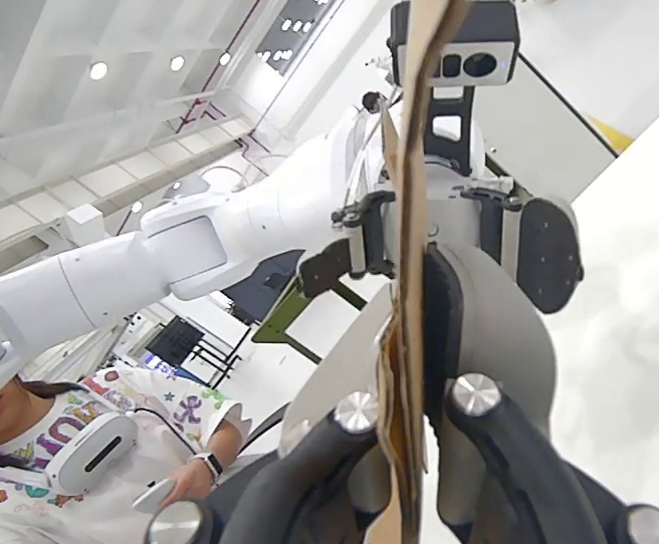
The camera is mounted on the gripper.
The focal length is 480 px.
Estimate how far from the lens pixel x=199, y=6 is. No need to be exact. 249 inches
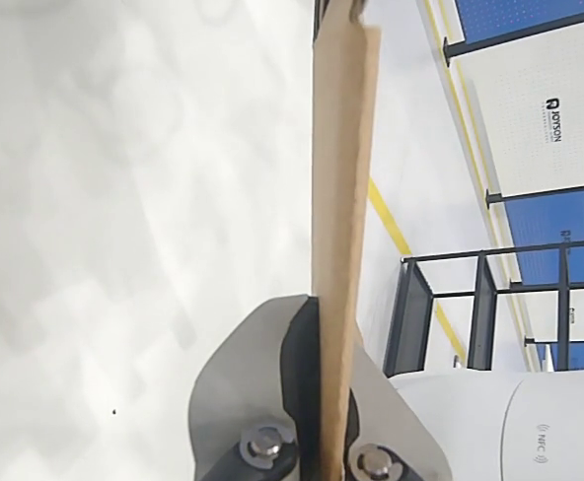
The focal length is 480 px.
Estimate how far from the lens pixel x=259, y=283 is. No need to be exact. 16 inches
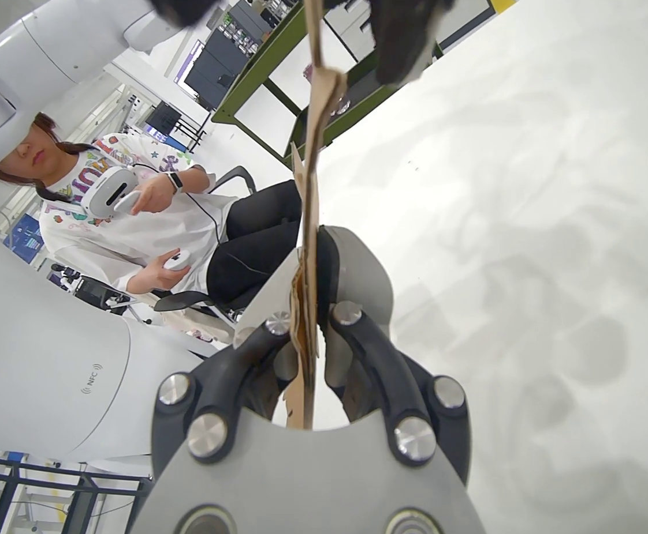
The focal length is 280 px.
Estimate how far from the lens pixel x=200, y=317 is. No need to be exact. 40 inches
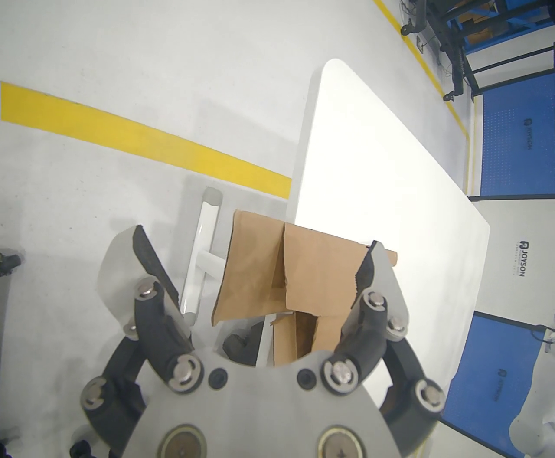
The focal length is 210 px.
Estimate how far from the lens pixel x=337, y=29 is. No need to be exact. 42 inches
